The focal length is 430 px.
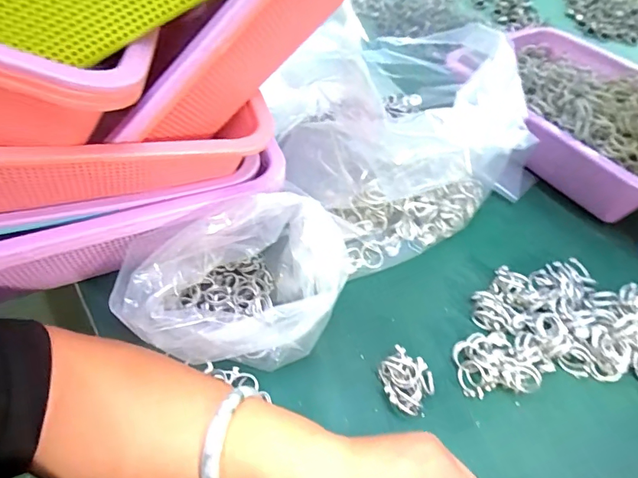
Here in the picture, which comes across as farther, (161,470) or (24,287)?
(24,287)

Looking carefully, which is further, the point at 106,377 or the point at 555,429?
the point at 555,429

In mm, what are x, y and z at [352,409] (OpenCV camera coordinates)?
(26, 133, 333)

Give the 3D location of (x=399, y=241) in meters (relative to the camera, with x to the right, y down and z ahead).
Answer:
(0.081, 0.003, 0.434)

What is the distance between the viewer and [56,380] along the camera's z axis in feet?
0.85

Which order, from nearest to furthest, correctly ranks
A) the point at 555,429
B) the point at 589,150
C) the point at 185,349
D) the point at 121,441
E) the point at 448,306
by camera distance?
the point at 121,441, the point at 185,349, the point at 555,429, the point at 448,306, the point at 589,150

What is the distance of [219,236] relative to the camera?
0.32 meters

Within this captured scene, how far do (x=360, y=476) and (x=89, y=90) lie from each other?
24.6 centimetres

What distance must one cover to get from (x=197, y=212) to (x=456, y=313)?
247mm

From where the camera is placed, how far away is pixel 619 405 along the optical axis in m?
0.35

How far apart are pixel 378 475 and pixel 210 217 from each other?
0.674ft

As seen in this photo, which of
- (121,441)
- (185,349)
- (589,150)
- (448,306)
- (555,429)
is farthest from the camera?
(589,150)

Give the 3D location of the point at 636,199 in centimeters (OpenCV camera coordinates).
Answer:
(32.7, -4.1, 44.4)

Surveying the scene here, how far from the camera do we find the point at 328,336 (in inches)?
14.26

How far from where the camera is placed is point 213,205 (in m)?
0.33

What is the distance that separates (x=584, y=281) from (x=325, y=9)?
1.108 feet

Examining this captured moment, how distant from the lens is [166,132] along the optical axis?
0.31 m

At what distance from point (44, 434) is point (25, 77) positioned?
0.20 metres

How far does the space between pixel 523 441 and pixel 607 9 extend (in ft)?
2.84

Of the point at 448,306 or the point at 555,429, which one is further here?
the point at 448,306

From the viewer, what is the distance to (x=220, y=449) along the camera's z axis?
244mm

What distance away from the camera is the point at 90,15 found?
0.24 m

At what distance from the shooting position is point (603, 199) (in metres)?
0.47
